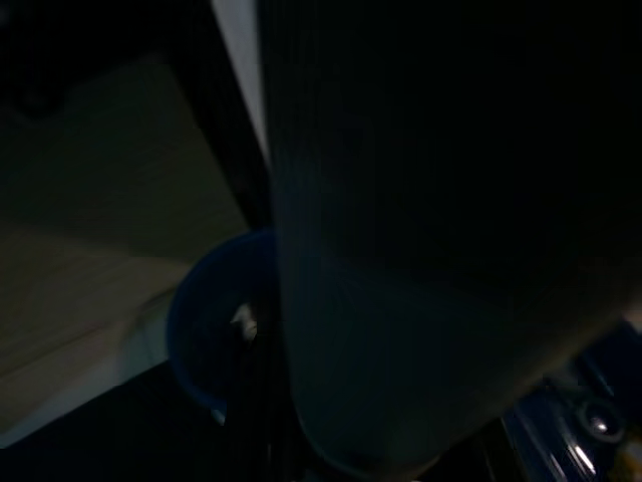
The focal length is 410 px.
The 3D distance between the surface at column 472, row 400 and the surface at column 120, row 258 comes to 91.8 centimetres.
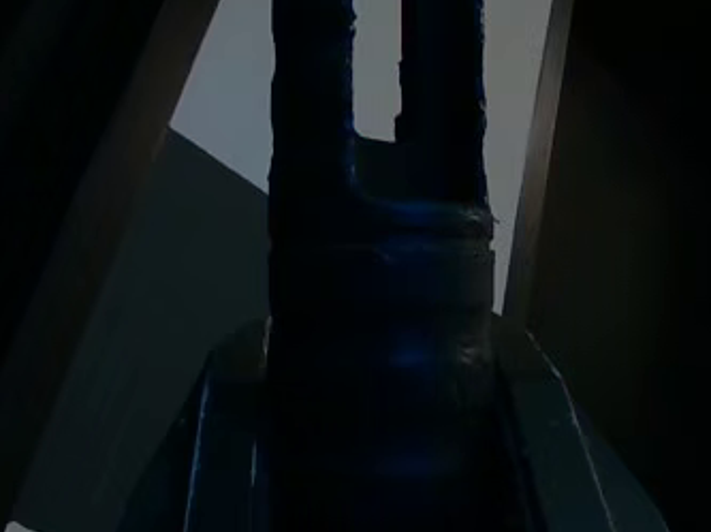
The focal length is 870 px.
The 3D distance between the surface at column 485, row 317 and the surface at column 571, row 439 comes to 1.3 centimetres.
